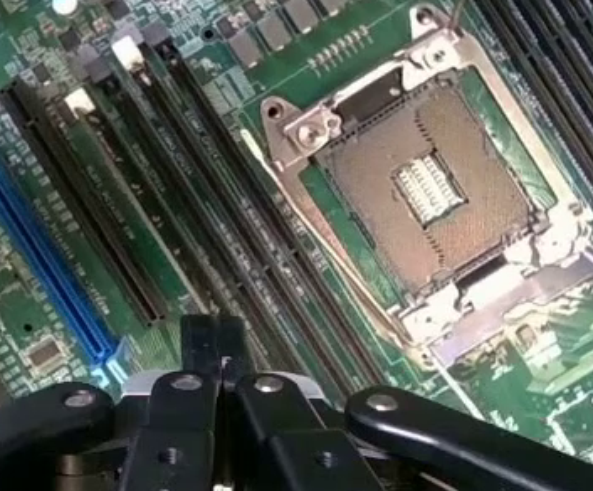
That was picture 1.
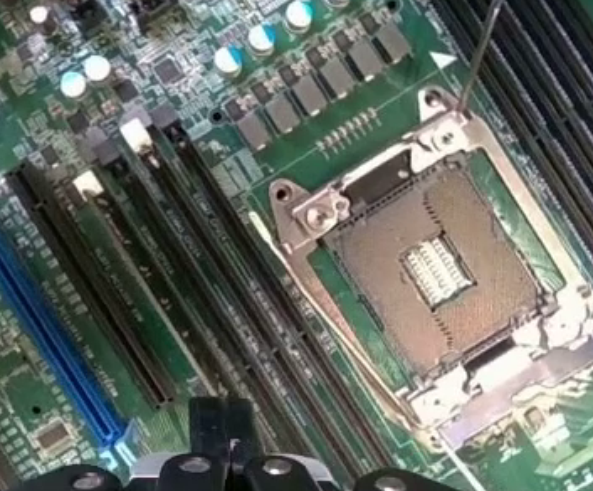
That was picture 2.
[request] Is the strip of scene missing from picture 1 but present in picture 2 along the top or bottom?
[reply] top
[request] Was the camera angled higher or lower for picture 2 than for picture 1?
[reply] higher
